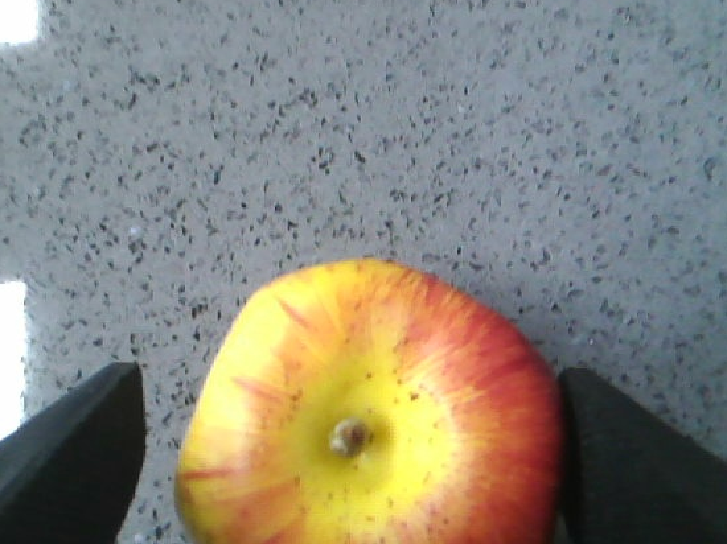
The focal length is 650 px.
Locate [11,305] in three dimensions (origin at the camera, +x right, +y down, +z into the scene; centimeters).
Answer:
(-9.3, 0.9, 17.2)

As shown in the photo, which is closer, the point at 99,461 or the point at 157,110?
the point at 99,461

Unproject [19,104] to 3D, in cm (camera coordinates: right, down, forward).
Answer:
(-10.0, -4.9, 18.7)

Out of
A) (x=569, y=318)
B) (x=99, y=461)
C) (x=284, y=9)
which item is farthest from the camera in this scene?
(x=284, y=9)

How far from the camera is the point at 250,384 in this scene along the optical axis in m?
0.11

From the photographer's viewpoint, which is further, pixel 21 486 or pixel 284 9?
pixel 284 9

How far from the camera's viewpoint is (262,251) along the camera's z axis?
17.6 cm

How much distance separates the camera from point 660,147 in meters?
0.18

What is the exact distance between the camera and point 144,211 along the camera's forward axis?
17.9 cm

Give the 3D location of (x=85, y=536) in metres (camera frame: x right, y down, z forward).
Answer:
(-0.040, 0.038, 0.096)

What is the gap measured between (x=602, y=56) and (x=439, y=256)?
79 millimetres

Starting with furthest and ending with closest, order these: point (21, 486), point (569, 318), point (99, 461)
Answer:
point (569, 318) → point (99, 461) → point (21, 486)

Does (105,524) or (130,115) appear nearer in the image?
(105,524)

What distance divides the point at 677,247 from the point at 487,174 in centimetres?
5.4

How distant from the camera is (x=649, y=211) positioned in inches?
7.06

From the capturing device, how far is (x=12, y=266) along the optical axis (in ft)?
0.57

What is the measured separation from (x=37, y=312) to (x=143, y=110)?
0.06m

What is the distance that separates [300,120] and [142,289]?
6.5 cm

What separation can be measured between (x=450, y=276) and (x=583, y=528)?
83 millimetres

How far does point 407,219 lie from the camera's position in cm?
17.9

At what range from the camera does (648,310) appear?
17.2 cm

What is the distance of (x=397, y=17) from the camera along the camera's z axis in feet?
0.64

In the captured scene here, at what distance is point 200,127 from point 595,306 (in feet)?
0.39
